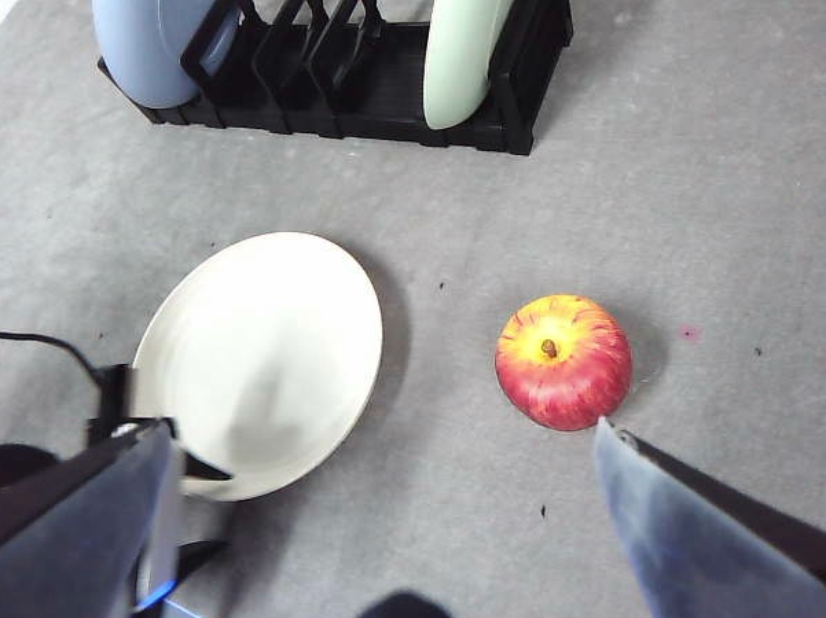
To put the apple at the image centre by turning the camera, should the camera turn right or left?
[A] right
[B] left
A
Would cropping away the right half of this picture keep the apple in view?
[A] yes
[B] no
B
